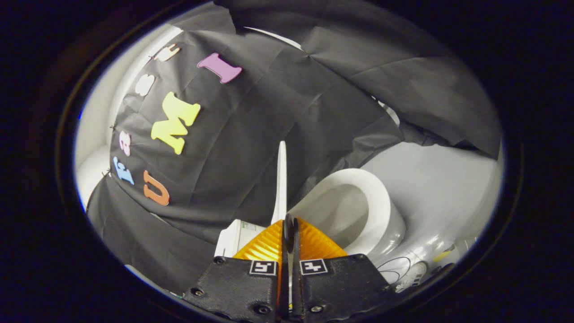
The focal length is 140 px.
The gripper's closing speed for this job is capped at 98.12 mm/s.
### Tell me the distance from the viewpoint to the black cloth wall @ (269, 112). Use inches. Leave out the unit.
34.1

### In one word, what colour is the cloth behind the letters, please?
Black

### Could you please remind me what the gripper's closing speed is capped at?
The gripper's closing speed is capped at 98.12 mm/s.

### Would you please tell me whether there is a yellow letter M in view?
Yes, there is one.

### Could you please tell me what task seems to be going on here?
The gripper seems to be holding a thin white object upright near a white ring-shaped item.

